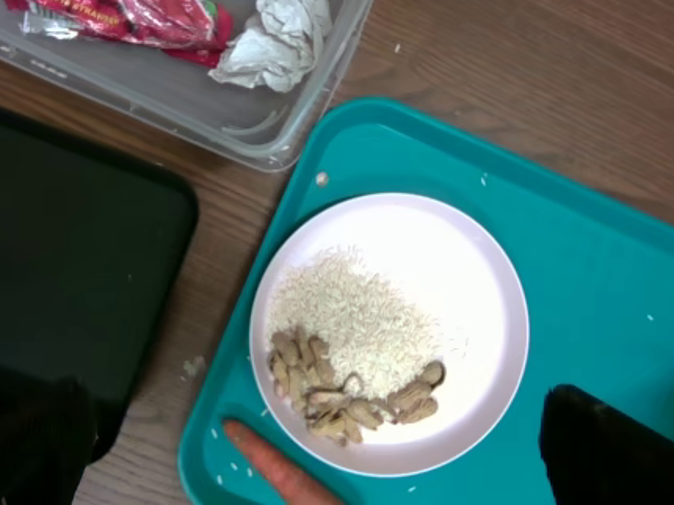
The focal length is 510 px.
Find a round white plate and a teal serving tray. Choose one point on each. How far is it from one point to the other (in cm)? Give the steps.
Round white plate: pixel (420, 243), depth ≈ 35.0 cm
Teal serving tray: pixel (651, 306), depth ≈ 37.1 cm
Offset across the image ≈ 18.1 cm
Depth offset = 37.1 − 35.0 = 2.1 cm
Total distance = √(offset across the image² + depth offset²) = √(18.1² + 2.1²) = 18.2 cm
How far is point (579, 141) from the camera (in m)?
0.371
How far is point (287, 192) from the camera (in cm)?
33.4
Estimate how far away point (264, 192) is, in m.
0.349
